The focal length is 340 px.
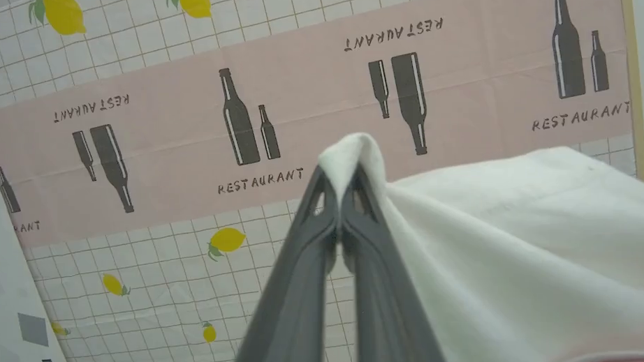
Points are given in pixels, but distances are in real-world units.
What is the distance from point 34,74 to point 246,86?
42.6cm

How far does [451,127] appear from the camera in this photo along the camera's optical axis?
594mm

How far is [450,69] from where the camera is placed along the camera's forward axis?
568mm

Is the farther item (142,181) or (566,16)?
(142,181)

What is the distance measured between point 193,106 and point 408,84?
394mm

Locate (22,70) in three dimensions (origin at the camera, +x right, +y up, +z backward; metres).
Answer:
(-0.586, 0.215, -0.630)

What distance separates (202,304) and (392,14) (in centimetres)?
67.8

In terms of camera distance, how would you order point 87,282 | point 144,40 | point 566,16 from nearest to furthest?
point 566,16
point 144,40
point 87,282

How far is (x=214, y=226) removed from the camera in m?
0.682

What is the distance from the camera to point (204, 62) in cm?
59.7

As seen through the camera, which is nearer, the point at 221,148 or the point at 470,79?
the point at 470,79

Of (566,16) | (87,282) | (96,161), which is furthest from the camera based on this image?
(87,282)

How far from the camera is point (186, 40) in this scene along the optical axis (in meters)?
0.590

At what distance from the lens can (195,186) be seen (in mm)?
663

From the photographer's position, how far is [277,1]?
0.560m

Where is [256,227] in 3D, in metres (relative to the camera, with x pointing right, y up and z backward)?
(-0.127, -0.088, -0.675)

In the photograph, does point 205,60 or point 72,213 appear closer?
point 205,60

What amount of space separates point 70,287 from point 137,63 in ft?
1.702

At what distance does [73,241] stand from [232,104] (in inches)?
18.26

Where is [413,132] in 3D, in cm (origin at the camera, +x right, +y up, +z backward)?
(16.3, 8.7, -60.2)

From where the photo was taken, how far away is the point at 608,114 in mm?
563

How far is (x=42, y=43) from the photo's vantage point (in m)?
0.613

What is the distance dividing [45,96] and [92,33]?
0.536 ft
